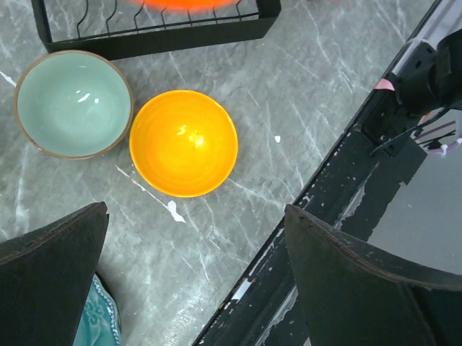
Would cropping away the left half of this picture keep the part of the teal plate at (97, 333) in view?
(A) no (B) yes
A
To push the pale green bowl at (72, 94) aside, should the gripper travel along the left or right part of the frame?
(A) left (B) right
A
